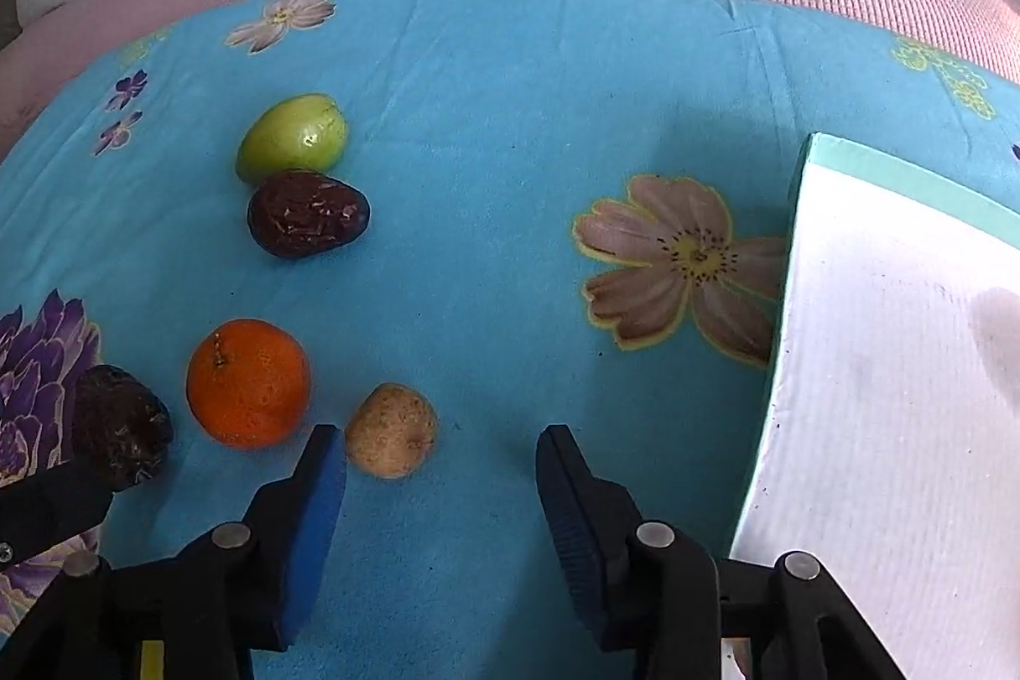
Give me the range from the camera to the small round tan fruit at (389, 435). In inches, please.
4.8 in
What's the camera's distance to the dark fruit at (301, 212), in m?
0.172 m
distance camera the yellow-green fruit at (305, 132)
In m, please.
0.194 m
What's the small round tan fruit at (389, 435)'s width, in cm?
2.1 cm
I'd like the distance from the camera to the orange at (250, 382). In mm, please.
133 mm
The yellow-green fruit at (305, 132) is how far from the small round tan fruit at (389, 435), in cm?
13.1 cm
